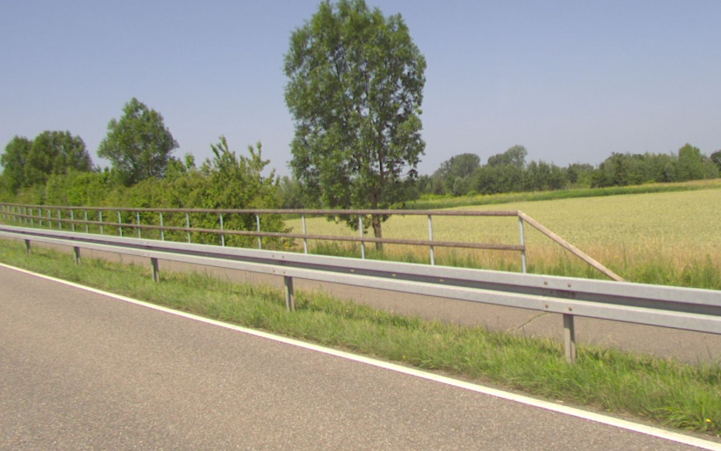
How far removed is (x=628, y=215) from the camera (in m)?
32.0

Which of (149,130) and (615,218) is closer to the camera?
(149,130)

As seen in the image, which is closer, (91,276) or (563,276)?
(563,276)

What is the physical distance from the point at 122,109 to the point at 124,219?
4.93 m

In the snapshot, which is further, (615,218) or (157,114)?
(615,218)

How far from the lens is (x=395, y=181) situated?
1576 cm

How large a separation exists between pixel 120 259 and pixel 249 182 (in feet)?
20.3

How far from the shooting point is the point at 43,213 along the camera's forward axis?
34.6 meters

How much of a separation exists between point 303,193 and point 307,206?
193 cm

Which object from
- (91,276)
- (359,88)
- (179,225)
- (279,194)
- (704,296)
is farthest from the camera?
(279,194)

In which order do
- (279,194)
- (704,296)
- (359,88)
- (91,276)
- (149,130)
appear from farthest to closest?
(149,130) > (279,194) > (359,88) > (91,276) > (704,296)

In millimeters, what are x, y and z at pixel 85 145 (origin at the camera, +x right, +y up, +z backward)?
(-17224, 4912, -38966)

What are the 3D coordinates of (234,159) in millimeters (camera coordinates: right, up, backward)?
(-3984, 2047, -19283)

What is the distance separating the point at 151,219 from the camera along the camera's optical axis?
77.9 ft

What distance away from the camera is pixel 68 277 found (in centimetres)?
1170

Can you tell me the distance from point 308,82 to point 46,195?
26509 millimetres

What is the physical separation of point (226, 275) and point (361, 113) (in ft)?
15.4

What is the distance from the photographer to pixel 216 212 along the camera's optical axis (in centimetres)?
1959

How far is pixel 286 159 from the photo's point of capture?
15740 millimetres

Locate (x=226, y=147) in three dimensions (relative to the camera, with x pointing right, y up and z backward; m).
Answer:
(-4.57, 2.61, -20.86)

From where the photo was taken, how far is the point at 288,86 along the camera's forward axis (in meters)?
15.4

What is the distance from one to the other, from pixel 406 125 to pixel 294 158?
143 inches

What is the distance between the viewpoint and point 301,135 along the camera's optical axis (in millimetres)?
15279
